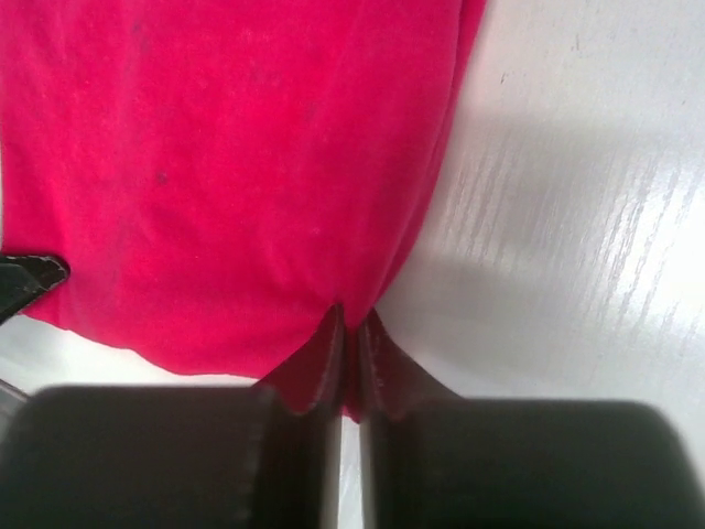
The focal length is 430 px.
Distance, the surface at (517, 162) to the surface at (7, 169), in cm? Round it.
24
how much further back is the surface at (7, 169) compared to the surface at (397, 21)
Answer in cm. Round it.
8
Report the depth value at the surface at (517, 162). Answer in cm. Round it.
13
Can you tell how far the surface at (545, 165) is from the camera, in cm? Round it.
13
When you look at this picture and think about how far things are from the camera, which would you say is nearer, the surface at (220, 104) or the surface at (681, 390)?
surface at (681, 390)
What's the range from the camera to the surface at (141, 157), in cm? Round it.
18
